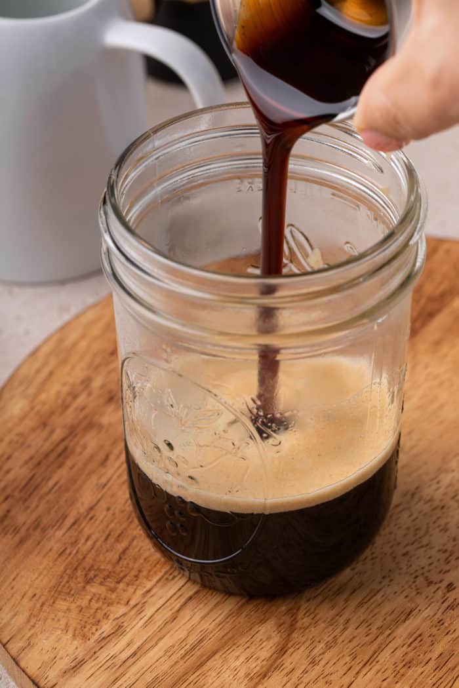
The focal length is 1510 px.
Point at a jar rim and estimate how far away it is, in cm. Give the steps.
Pixel: (301, 280)
Edges: (102, 200), (421, 228)
Apparent span = √((421 − 102)² + (228 − 200)²) = 320 px
Actual span ≈ 8.6 cm
Depth = focal length × actual span / apparent span = 1510 × 8.6 / 320 = 40.6 cm
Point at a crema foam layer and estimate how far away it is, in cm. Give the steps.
Pixel: (273, 464)
Edges: (128, 443), (397, 426)
Apparent span = √((397 − 128)² + (443 − 426)²) = 270 px
Actual span ≈ 7.7 cm
Depth = focal length × actual span / apparent span = 1510 × 7.7 / 270 = 43.1 cm
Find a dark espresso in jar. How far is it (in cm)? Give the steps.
Pixel: (270, 489)
Edges: (140, 522), (397, 439)
Apparent span = √((397 − 140)² + (522 − 439)²) = 270 px
Actual span ≈ 7.8 cm
Depth = focal length × actual span / apparent span = 1510 × 7.8 / 270 = 43.6 cm
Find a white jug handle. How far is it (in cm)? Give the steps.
Pixel: (171, 56)
Edges: (113, 22), (225, 96)
Apparent span = √((225 − 113)² + (96 − 22)²) = 134 px
Actual span ≈ 5.0 cm
Depth = focal length × actual span / apparent span = 1510 × 5.0 / 134 = 56.3 cm
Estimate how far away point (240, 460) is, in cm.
43.0
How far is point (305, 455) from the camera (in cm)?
43.0
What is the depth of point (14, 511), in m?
0.49
